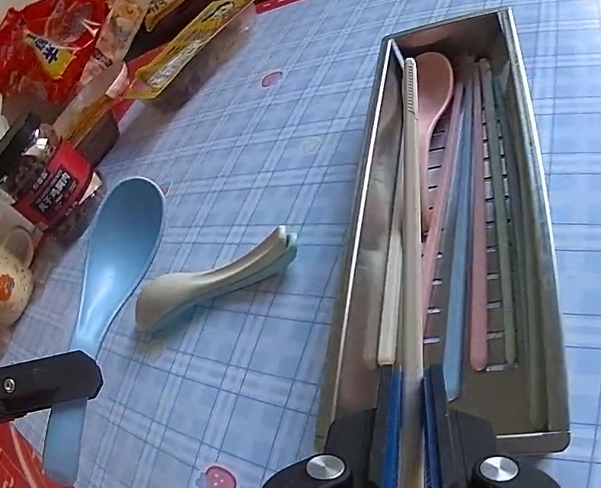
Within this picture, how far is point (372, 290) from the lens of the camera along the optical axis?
8.90 inches

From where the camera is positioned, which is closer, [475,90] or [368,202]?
[368,202]

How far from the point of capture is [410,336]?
0.130 m

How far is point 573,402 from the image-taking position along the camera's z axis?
6.44 inches

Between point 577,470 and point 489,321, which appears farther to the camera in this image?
point 489,321

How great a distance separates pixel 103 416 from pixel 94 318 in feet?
0.536

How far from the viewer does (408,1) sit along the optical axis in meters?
0.429

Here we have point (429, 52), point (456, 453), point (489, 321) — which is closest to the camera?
point (456, 453)

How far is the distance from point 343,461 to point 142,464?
249 mm

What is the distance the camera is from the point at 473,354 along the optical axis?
0.199m

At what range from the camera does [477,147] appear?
10.49 inches

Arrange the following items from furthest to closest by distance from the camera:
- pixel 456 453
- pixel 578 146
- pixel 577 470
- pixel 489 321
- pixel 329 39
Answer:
pixel 329 39
pixel 578 146
pixel 489 321
pixel 577 470
pixel 456 453

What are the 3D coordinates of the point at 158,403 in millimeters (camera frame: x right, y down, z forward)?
(-100, 105, 295)

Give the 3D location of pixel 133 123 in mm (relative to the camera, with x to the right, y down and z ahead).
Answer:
(-242, -166, 621)

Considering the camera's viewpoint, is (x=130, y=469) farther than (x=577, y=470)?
Yes

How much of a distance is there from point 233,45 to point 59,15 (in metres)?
0.476

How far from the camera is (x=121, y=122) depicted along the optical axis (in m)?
0.656

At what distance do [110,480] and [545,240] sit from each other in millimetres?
312

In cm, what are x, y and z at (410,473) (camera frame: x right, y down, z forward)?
(2.6, 6.1, 11.0)

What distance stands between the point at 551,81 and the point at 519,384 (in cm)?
20.7

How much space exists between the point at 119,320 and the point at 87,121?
1.255 feet

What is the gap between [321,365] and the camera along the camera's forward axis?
0.244 m

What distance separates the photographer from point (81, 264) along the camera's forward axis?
0.472m
